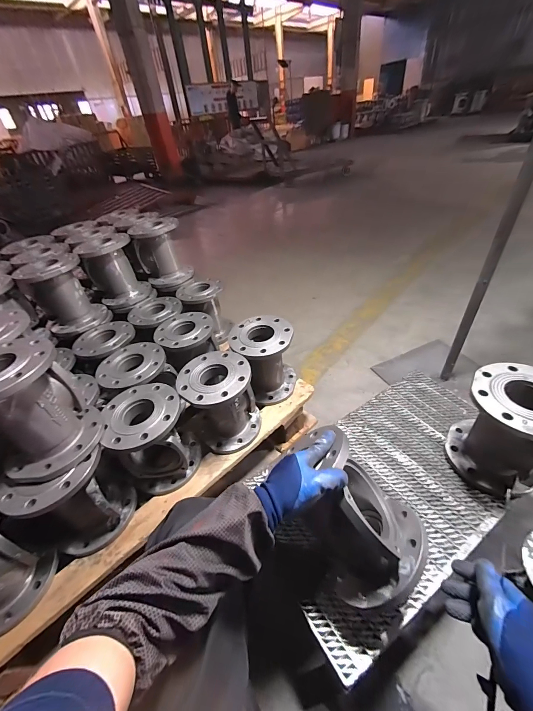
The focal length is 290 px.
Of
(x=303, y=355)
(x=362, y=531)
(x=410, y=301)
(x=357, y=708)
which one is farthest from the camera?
(x=410, y=301)

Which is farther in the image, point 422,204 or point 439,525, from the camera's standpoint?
point 422,204

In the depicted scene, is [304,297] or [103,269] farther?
[304,297]

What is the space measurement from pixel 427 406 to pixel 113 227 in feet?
4.511

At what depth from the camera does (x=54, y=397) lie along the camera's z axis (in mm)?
590

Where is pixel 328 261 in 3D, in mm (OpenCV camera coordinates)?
(477, -718, 2245)

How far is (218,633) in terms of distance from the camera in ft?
1.207

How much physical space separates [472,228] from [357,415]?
1.822 meters

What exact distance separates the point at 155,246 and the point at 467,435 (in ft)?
3.916

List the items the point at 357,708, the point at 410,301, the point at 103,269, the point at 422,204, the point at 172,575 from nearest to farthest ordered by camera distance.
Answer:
the point at 172,575
the point at 357,708
the point at 103,269
the point at 410,301
the point at 422,204

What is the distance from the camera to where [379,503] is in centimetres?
53.3

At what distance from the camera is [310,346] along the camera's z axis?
151.7 cm

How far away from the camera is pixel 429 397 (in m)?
0.903

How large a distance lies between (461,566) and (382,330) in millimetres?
1302

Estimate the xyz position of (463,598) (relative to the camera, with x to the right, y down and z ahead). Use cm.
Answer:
(26.7, 32.9, 39.6)

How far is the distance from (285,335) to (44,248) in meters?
1.002

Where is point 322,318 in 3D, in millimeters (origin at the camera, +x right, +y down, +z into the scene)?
(333, -216, 1728)

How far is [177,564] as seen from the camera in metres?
0.337

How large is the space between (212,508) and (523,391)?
25.47 inches

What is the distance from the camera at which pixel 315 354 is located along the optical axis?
1405 millimetres

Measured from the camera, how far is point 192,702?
0.327 m

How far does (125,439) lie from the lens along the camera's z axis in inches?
25.65

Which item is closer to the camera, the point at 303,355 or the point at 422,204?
the point at 303,355
